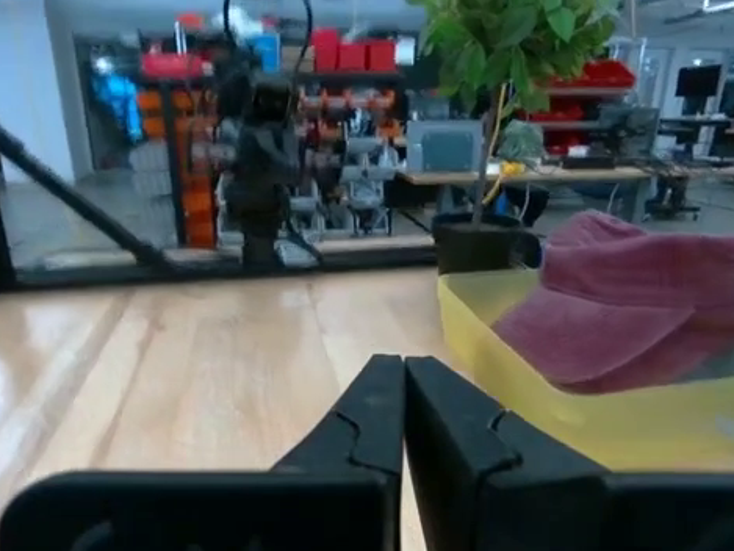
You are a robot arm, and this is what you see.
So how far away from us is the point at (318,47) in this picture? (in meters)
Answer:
2.260 meters
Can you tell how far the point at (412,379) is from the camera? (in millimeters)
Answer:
89 millimeters
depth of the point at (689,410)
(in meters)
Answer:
0.355 meters
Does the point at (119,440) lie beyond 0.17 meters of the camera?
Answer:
Yep
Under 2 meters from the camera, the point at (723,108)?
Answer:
Nope
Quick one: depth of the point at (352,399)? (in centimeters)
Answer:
7.9 centimeters
